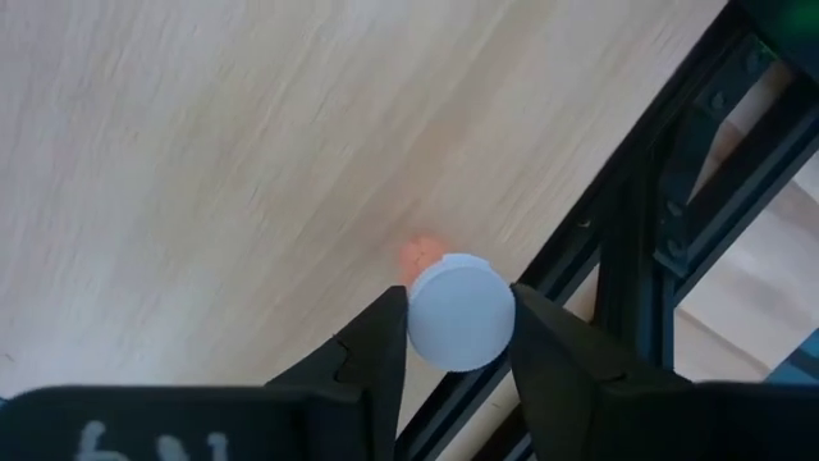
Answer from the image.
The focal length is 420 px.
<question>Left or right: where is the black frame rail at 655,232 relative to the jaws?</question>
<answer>right</answer>
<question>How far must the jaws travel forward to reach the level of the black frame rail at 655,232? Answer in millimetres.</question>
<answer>55</answer>
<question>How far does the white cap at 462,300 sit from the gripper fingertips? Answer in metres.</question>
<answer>0.012</answer>
